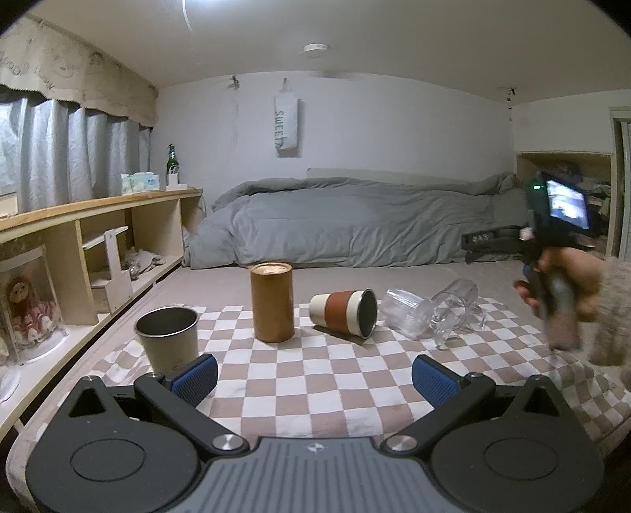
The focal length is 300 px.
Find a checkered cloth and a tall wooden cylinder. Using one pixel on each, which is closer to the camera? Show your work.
Checkered cloth: pixel (316, 379), depth ≈ 38.5 cm
Tall wooden cylinder: pixel (272, 302), depth ≈ 46.2 cm
Compare the depths: 38.5 < 46.2
Closer: checkered cloth
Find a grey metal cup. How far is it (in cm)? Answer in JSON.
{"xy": [168, 336], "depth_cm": 29.0}
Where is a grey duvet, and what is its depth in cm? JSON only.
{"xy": [355, 221], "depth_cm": 121.7}
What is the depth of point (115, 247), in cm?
63.3
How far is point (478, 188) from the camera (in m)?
1.484
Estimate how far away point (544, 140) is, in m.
1.195
